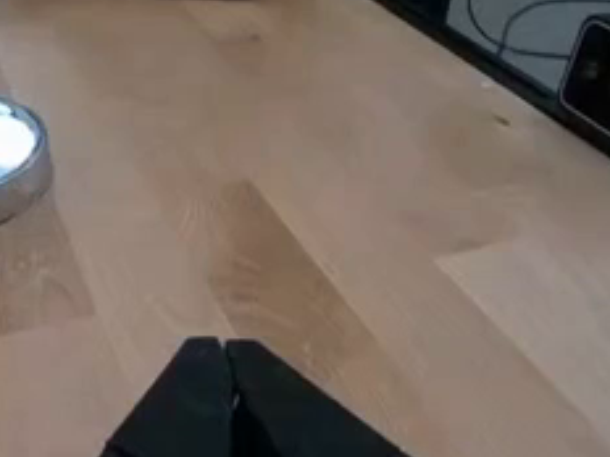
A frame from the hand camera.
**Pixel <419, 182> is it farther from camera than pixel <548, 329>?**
yes

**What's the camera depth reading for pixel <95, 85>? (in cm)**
roughly 44.9 cm

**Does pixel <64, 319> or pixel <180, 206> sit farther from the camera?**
pixel <180, 206>

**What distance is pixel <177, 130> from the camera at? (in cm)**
roughly 41.3 cm

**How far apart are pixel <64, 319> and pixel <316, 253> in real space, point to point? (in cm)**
roughly 10.2 cm

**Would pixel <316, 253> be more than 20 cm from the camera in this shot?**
yes

